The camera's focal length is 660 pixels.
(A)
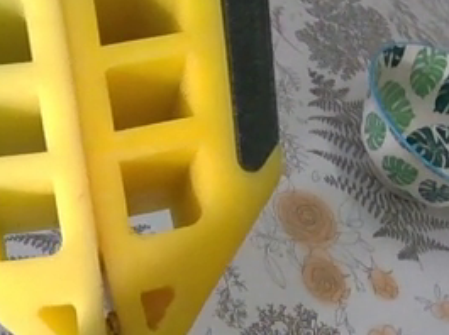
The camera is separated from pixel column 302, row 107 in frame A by 46.2 centimeters.
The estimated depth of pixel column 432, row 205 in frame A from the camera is 41.9 centimeters.
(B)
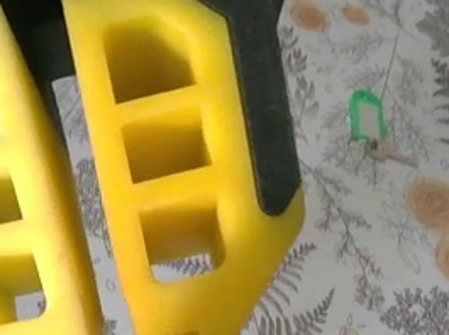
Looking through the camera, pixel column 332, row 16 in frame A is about 55.2 centimeters away.
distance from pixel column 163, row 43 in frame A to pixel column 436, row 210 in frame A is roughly 39.6 centimeters
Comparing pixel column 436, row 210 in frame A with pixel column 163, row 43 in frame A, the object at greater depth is pixel column 436, row 210 in frame A.
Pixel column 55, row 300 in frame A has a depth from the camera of 8.3 centimeters.
